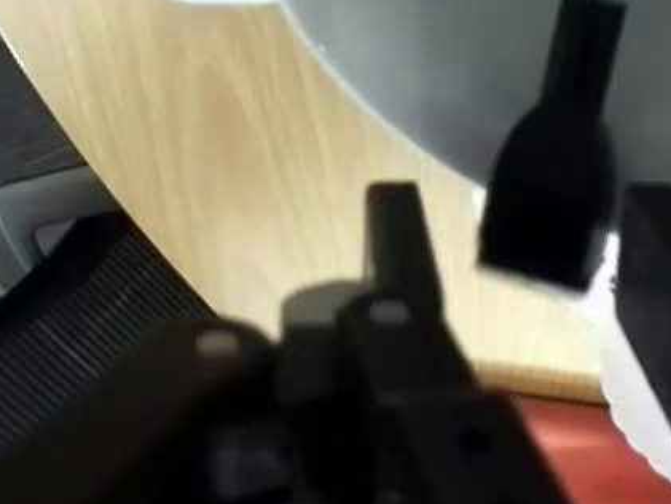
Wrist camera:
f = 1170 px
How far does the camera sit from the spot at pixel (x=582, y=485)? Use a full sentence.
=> The spot at pixel (x=582, y=485) is at a depth of 0.448m.
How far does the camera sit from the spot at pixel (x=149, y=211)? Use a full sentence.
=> The spot at pixel (x=149, y=211) is at a depth of 0.495m.
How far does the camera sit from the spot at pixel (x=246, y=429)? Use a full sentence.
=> The spot at pixel (x=246, y=429) is at a depth of 0.118m.
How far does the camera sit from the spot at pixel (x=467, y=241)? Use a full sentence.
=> The spot at pixel (x=467, y=241) is at a depth of 0.389m.
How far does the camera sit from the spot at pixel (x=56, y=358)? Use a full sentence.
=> The spot at pixel (x=56, y=358) is at a depth of 0.946m.
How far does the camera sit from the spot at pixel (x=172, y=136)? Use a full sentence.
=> The spot at pixel (x=172, y=136) is at a depth of 0.429m.
